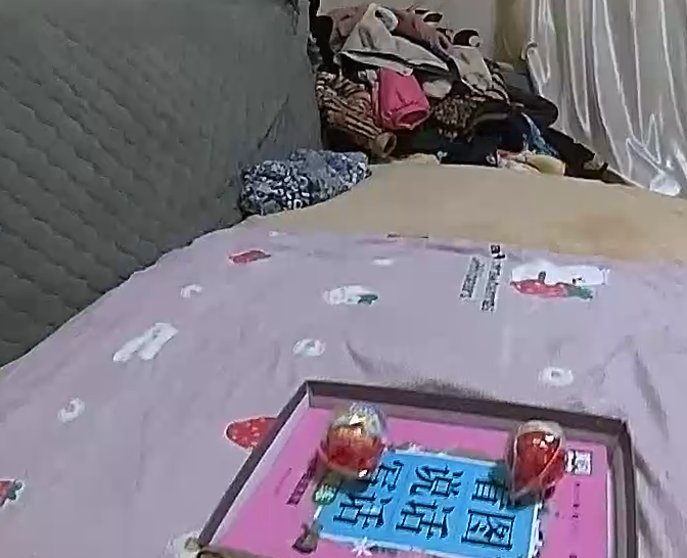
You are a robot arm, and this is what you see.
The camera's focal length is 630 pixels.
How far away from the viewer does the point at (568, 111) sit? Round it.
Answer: 2.44 m
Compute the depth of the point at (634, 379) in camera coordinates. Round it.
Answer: 0.61 m
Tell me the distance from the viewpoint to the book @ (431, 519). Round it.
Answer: 0.45 m
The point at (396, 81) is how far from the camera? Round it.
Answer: 1.94 m
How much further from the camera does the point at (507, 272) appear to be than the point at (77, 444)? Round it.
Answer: 0.34 m
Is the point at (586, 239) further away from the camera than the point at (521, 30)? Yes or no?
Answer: no
